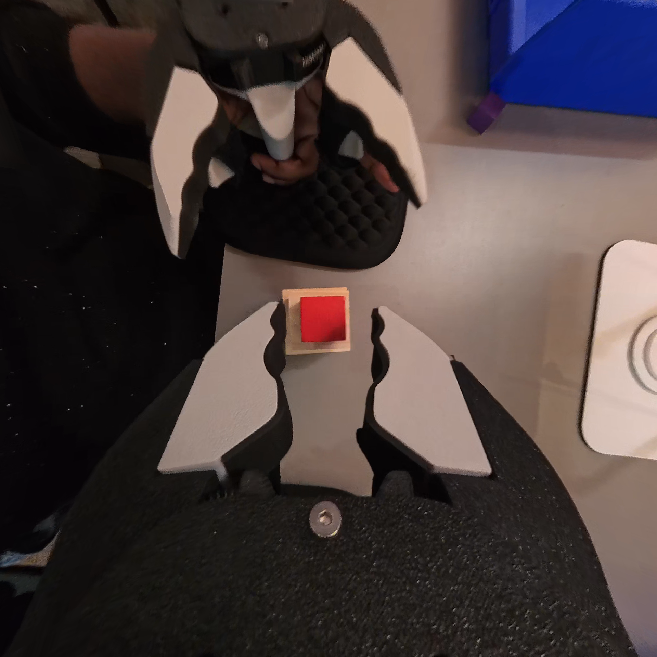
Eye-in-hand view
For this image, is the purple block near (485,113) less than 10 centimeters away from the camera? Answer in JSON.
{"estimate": false}

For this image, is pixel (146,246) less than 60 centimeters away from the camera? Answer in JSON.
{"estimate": true}

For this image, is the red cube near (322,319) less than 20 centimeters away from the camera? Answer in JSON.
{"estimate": true}

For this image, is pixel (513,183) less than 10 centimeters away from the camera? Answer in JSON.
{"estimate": false}

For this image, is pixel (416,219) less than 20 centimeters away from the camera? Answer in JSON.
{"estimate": false}

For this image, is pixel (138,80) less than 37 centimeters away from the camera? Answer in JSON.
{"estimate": true}

